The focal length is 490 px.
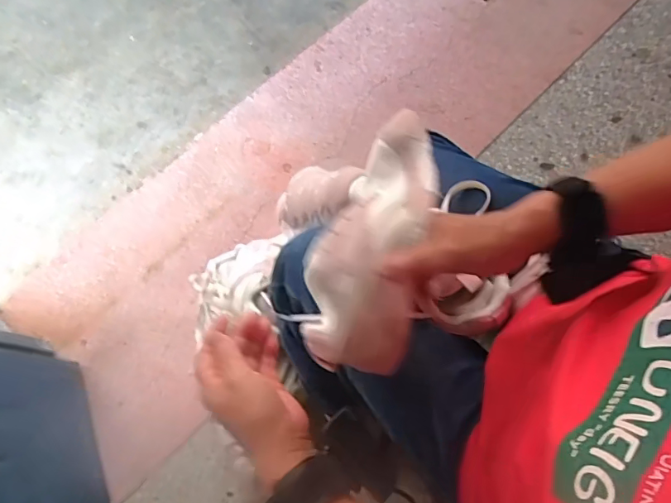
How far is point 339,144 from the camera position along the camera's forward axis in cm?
114.9

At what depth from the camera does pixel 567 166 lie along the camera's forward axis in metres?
1.12

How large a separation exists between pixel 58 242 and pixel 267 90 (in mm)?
608

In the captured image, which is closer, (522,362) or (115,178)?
(522,362)

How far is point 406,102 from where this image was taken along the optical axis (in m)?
1.17

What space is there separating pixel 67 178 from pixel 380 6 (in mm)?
932

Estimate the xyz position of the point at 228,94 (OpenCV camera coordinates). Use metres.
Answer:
(-0.275, -0.409, 1.290)

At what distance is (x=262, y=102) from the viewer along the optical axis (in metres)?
1.22

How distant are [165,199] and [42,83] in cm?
60.9

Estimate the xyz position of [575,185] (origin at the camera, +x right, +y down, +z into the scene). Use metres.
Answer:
(0.177, -0.048, 0.345)

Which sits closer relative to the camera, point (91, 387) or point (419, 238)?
point (419, 238)

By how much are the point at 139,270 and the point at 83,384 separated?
9.70 inches

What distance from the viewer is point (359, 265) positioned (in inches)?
14.52

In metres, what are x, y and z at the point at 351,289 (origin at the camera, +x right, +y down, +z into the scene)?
(0.013, 0.029, 0.368)

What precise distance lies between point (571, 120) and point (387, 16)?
0.56 meters

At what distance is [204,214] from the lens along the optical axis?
43.74 inches

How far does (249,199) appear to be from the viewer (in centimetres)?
112.0

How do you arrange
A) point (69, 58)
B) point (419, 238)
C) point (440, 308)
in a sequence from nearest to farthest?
point (419, 238) < point (440, 308) < point (69, 58)

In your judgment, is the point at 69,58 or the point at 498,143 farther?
the point at 69,58

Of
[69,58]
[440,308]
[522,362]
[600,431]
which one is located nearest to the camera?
[600,431]

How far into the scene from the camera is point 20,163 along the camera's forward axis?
4.330 ft

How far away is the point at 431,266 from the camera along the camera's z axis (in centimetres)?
35.3

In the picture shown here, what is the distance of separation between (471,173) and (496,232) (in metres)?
0.21
